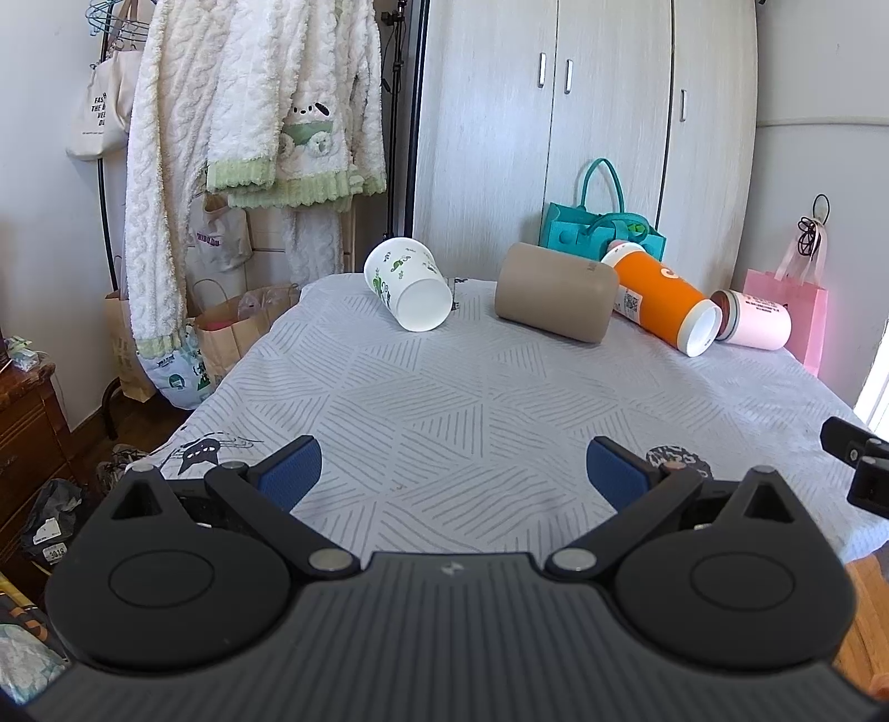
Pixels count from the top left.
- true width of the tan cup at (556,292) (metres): 0.07
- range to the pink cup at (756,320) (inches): 15
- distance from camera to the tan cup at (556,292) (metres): 0.36
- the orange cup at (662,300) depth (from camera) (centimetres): 38
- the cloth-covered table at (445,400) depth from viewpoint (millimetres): 276
